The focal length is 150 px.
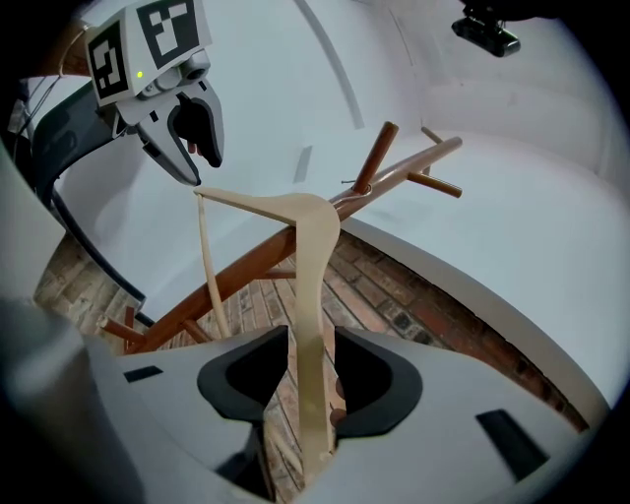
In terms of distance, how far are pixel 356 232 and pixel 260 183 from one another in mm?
608

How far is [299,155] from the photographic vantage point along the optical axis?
2.589 ft

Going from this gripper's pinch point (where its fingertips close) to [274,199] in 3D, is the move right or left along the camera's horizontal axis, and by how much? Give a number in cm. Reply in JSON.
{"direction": "left", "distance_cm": 4.2}

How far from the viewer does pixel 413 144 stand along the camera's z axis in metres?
0.778

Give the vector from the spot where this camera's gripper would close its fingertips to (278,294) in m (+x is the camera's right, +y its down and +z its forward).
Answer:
(-0.132, 0.109, 0.434)

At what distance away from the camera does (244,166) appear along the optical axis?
69.5 cm

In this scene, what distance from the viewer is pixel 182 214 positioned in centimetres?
62.0

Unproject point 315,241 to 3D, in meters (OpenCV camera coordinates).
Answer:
(0.001, -0.009, 0.131)

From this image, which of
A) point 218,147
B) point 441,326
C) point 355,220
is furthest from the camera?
point 355,220

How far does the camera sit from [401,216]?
14.60 inches

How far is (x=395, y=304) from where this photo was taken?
0.354 meters

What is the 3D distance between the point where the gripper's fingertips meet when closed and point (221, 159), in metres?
0.222

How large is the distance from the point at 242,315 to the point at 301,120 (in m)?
1.068

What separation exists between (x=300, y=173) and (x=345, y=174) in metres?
0.270

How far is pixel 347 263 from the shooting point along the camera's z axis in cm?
52.2

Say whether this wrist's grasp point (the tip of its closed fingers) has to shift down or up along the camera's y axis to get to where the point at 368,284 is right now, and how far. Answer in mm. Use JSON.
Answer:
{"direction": "down", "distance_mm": 47}

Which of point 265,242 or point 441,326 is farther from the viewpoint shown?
point 441,326

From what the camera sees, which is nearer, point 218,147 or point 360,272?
point 218,147

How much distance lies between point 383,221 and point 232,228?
2.407 feet

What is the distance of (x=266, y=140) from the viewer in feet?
2.255

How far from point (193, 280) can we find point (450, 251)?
1.121 meters

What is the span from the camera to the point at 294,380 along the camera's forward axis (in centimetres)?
30.5

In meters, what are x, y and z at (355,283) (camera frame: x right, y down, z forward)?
(0.129, 0.098, 0.453)

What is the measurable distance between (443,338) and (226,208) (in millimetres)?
983

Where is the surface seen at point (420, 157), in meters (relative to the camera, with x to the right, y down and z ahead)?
(0.186, -0.165, 0.203)

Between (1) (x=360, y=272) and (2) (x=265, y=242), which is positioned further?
(1) (x=360, y=272)

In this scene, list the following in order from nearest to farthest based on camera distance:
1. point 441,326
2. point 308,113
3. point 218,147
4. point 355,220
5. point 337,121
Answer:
point 218,147 → point 441,326 → point 355,220 → point 308,113 → point 337,121
